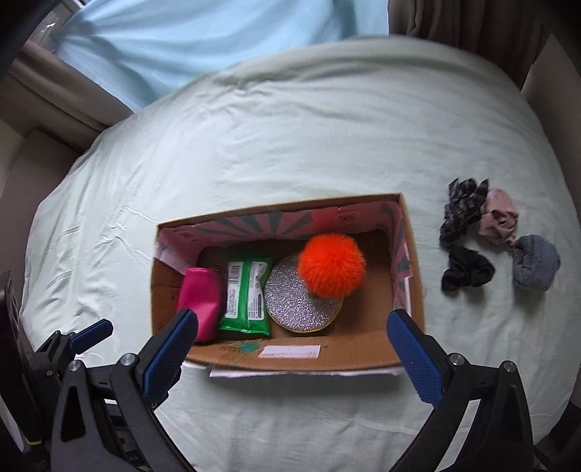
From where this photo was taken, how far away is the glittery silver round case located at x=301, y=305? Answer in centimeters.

Approximately 27.1 cm.

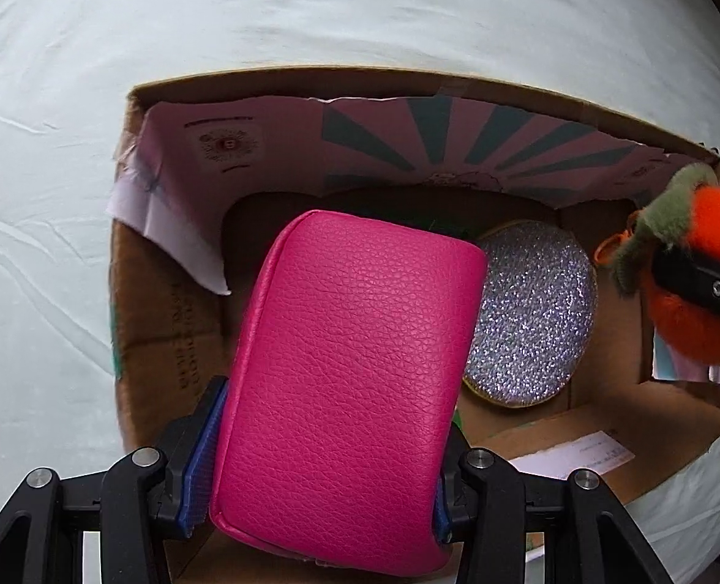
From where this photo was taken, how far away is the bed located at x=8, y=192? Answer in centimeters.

Approximately 15.9 cm.

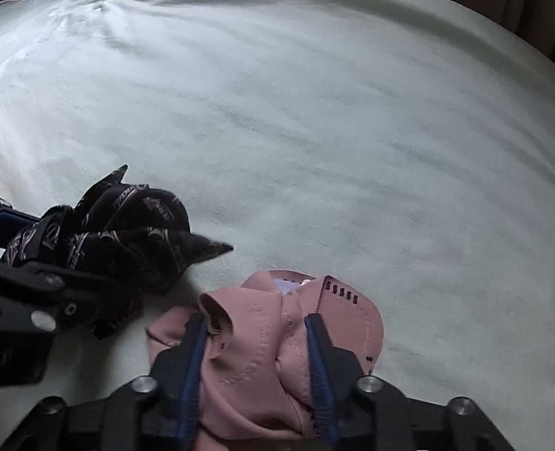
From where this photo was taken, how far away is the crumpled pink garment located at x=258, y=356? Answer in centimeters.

Approximately 9.2 cm.

